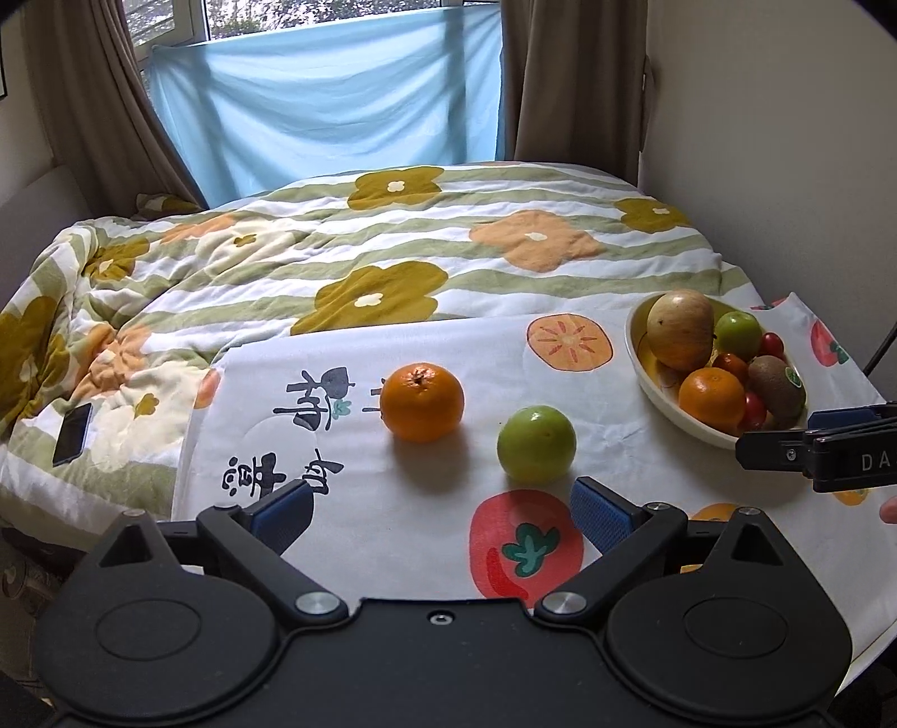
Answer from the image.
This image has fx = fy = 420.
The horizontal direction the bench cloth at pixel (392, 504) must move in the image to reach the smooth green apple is right.
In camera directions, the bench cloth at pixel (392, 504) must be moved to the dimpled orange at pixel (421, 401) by 0.8 in right, 2.8 in up and 0.2 in forward.
